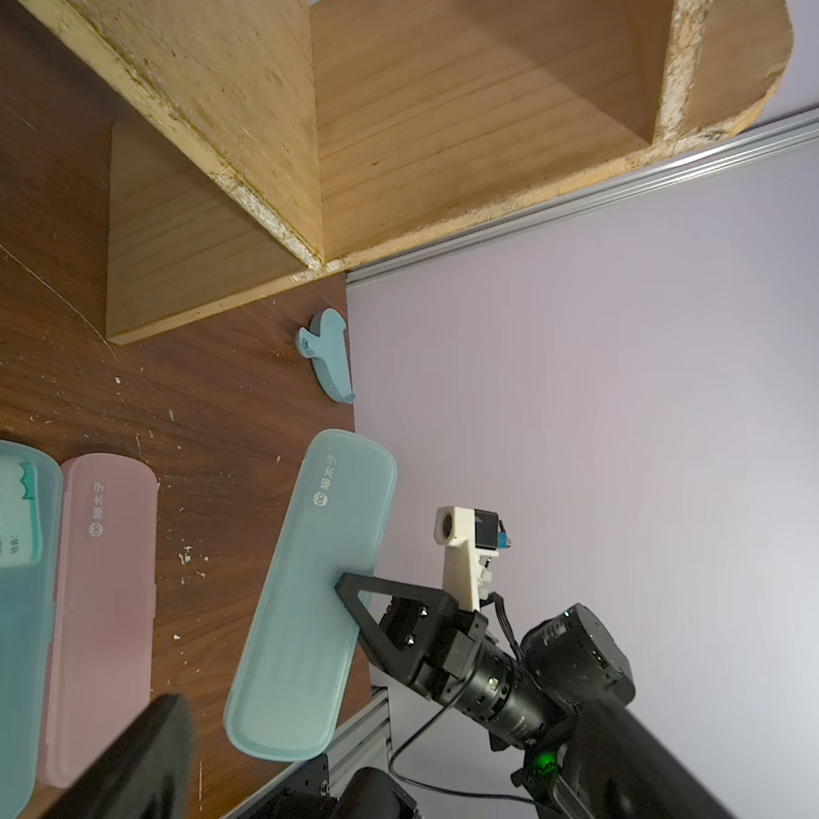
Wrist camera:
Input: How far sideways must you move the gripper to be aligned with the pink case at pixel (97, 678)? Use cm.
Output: Left 22.4 cm
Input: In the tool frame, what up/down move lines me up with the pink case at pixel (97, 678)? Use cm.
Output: Down 20.7 cm
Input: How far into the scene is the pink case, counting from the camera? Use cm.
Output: 33.8 cm
